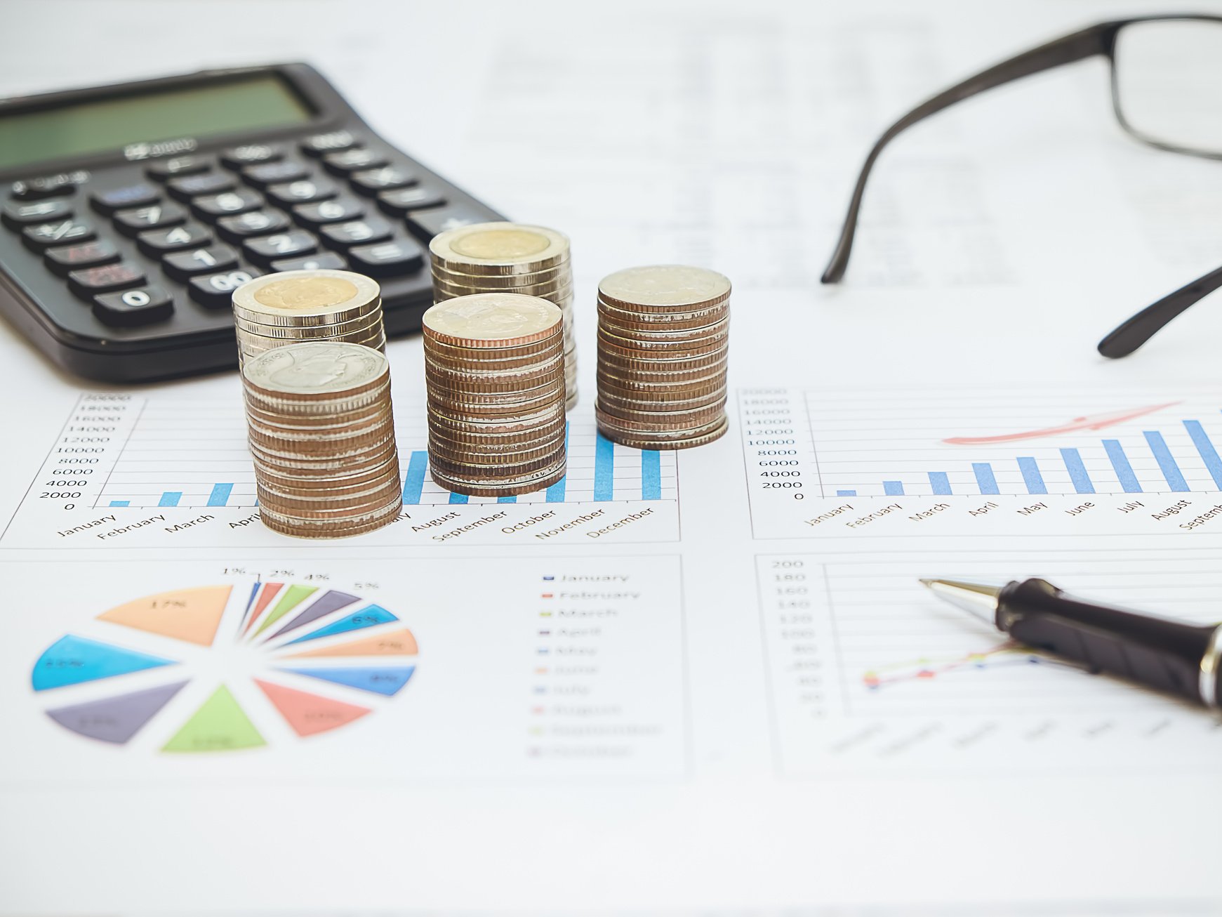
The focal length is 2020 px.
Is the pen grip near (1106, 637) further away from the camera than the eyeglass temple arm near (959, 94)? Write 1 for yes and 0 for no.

0

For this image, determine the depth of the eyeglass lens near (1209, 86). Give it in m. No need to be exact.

0.52 metres.

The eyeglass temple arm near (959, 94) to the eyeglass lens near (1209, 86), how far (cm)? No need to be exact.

About 9 centimetres apart.

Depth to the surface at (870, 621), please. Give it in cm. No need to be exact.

The depth is 31 centimetres.

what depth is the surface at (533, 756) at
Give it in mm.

I'd say 282 millimetres.

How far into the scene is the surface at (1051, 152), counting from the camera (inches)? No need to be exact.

The depth is 19 inches.

